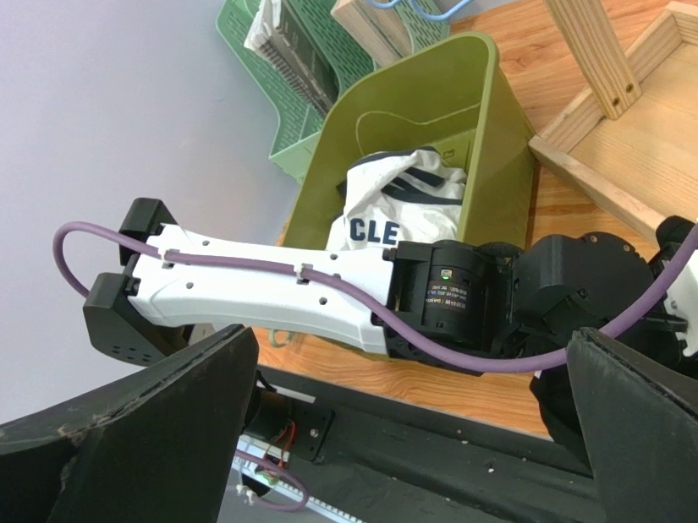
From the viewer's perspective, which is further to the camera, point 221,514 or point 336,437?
point 221,514

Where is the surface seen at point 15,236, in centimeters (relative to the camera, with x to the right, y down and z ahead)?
(-48.5, -3.7, 85.3)

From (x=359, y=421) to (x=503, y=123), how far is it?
0.401 metres

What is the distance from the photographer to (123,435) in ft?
0.289

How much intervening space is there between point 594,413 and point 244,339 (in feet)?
0.290

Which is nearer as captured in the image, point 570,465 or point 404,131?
point 570,465

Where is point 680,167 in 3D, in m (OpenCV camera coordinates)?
(0.355, -0.101, 0.547)

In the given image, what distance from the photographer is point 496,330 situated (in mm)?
350

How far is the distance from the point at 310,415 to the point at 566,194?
441mm

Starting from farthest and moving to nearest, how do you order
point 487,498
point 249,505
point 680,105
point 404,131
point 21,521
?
point 404,131
point 249,505
point 680,105
point 487,498
point 21,521

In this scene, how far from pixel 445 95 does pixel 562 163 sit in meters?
0.217

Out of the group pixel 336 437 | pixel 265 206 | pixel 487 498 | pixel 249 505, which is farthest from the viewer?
pixel 265 206

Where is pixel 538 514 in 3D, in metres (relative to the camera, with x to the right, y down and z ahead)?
(0.175, 0.235, 0.482)

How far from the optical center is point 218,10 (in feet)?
3.449

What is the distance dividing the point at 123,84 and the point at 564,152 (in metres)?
0.718

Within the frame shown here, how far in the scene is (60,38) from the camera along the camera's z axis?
88.8 centimetres

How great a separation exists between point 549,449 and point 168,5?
94.4cm

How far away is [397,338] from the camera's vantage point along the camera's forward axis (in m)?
0.355

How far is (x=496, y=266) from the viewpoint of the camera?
0.378 m

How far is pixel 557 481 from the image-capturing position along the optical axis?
0.486 meters

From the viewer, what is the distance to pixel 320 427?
0.724 metres

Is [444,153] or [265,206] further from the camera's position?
[265,206]

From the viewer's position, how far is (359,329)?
36.1 centimetres
